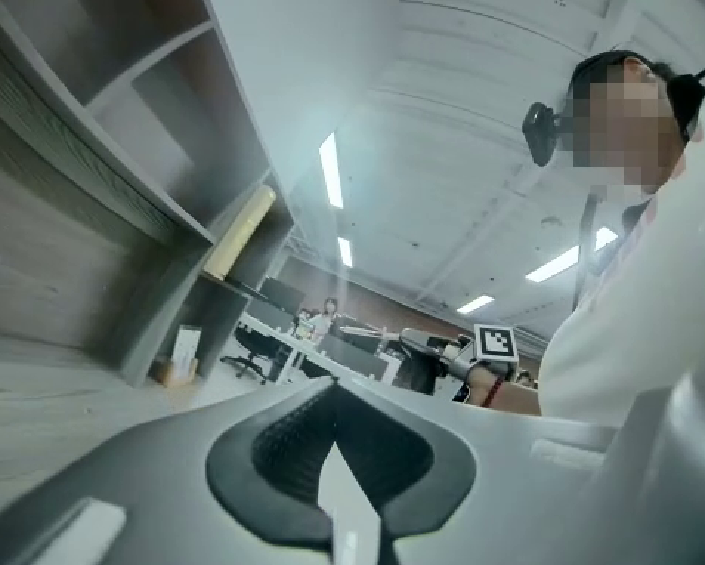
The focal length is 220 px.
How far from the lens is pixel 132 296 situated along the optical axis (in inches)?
13.73

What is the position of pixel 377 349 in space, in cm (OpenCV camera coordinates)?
(29.6, 78.0, 254.0)

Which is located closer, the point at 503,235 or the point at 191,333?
the point at 191,333

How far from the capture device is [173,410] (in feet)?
1.07

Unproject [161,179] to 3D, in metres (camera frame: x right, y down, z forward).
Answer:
(-0.374, -0.201, 0.322)

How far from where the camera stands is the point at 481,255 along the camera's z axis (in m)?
3.05

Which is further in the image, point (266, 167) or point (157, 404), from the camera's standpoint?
point (266, 167)

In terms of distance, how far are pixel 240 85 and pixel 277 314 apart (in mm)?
2605

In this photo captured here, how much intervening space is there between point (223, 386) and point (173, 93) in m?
2.54

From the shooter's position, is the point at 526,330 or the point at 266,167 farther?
the point at 526,330

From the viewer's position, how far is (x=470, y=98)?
4.285ft

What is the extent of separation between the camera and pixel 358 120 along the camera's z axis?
1903 millimetres

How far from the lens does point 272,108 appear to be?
0.52m

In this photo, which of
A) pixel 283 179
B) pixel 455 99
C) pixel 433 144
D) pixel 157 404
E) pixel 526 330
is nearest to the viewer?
pixel 157 404

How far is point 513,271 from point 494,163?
1928 millimetres

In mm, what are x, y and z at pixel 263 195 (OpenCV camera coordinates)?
(-192, -189, 441)

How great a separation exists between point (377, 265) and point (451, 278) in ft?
5.22

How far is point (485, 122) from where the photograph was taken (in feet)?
4.69

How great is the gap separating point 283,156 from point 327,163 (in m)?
1.57

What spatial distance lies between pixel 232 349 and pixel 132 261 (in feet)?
10.89

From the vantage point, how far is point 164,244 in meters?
0.38

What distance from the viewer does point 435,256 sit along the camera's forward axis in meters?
3.63

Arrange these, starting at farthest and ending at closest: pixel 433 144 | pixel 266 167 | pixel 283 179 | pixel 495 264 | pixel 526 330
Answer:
pixel 526 330 > pixel 495 264 > pixel 433 144 > pixel 283 179 > pixel 266 167
